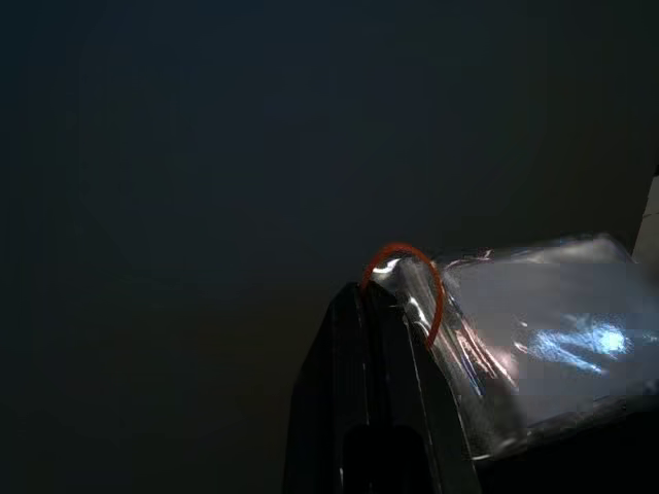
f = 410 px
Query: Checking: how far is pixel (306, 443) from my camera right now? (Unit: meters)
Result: about 0.067 m
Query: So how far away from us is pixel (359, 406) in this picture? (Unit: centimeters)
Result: about 6.8 cm
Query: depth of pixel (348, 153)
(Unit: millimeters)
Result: about 313 mm
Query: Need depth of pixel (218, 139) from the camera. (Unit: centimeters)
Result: about 27.6 cm
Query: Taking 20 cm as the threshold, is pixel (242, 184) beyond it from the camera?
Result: yes
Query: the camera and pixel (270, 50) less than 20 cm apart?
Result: no
